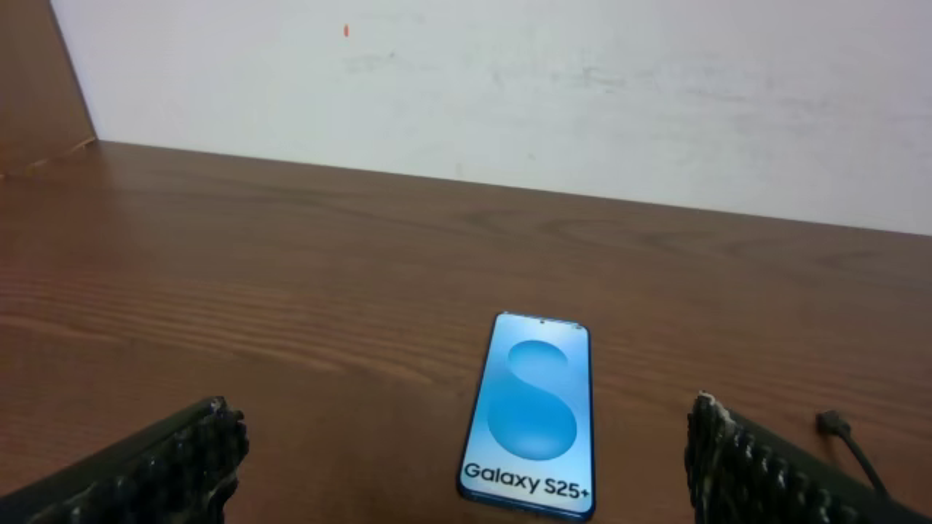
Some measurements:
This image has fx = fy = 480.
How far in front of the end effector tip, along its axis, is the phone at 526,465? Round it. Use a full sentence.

Moving straight along its axis, the tool tip reaches the level of the phone at 526,465 after 12 cm.

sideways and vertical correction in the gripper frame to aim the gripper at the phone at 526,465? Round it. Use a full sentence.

To center the phone at 526,465 on the tool axis, the gripper moves 3 cm right and 15 cm down.

